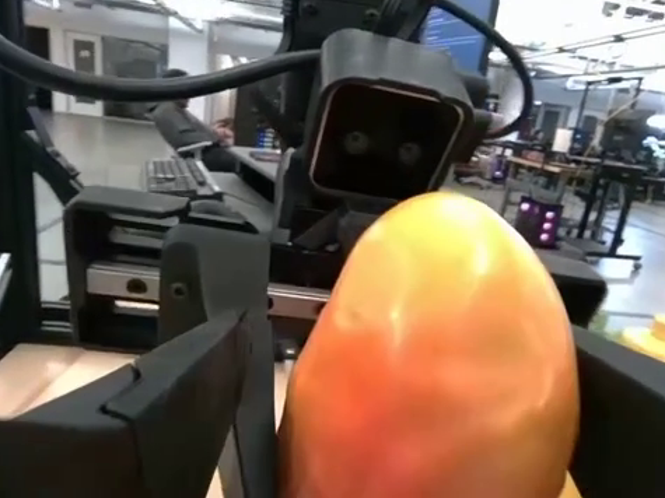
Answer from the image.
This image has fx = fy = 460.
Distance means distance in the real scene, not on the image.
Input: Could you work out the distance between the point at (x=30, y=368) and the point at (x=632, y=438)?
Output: 56 cm
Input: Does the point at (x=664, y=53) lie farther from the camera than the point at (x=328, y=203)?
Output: yes
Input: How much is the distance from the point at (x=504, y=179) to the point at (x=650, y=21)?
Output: 224 cm
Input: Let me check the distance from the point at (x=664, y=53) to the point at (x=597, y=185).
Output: 196 cm
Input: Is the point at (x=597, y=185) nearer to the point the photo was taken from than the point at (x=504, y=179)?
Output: yes
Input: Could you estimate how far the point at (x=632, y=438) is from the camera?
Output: 7 cm
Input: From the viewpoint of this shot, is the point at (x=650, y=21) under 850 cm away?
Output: yes
